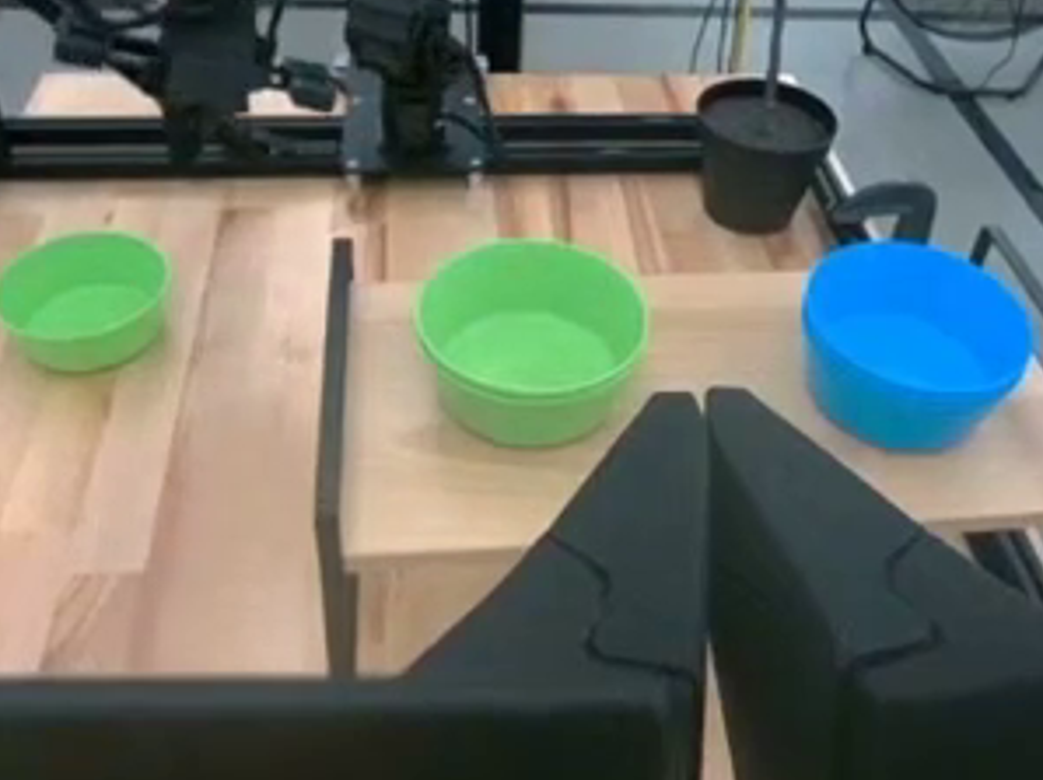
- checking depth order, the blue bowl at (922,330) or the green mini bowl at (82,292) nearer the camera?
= blue bowl
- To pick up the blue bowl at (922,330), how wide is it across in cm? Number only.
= 11.4
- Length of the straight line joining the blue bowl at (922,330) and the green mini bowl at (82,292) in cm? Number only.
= 59.2
